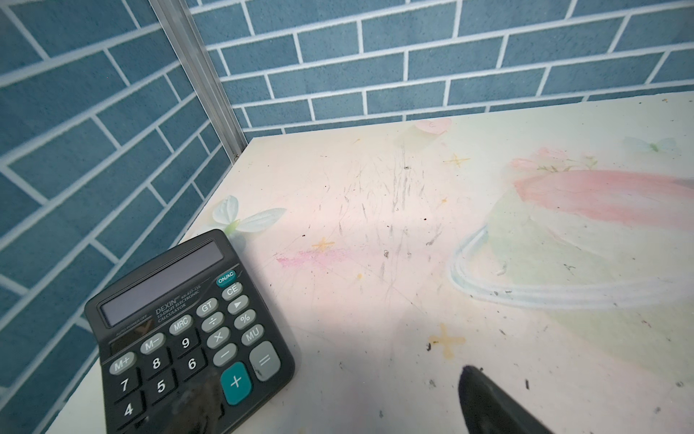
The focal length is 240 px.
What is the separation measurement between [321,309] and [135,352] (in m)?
0.143

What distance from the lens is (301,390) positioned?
0.551ft

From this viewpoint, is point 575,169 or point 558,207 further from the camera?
point 575,169

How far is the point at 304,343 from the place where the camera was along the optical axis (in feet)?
0.618

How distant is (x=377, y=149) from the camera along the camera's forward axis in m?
0.350

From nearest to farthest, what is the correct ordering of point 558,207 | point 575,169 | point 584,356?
1. point 584,356
2. point 558,207
3. point 575,169

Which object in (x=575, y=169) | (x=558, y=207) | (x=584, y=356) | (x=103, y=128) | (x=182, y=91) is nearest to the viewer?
(x=584, y=356)

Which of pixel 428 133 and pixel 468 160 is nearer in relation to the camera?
pixel 468 160

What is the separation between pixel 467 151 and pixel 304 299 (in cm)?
26.5

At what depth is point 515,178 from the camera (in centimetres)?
26.5

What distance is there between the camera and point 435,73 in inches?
13.75

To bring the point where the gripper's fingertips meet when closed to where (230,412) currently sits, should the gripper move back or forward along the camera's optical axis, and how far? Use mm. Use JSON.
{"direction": "forward", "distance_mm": 62}

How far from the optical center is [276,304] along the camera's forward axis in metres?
0.215

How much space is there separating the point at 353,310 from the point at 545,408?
0.419ft

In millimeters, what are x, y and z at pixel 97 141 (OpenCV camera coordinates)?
(-277, -105, 280)

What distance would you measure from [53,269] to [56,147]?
0.377 feet

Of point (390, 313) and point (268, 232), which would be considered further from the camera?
point (268, 232)

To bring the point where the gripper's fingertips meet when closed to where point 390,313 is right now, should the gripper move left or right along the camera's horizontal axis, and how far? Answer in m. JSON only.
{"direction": "right", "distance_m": 0.042}

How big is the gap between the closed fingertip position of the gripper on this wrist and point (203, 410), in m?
0.046

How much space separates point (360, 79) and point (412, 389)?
1.252 feet

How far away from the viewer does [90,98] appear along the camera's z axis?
275 millimetres

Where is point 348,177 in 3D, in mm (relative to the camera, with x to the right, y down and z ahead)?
(13, -73, 318)

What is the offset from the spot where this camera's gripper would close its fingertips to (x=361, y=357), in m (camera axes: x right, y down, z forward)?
(0.018, 0.029, 0.080)

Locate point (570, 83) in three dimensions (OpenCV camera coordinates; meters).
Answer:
(0.318, -0.198, 0.334)

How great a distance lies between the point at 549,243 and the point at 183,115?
50.6cm

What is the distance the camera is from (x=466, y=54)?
32.9 cm

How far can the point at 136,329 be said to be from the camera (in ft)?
0.631
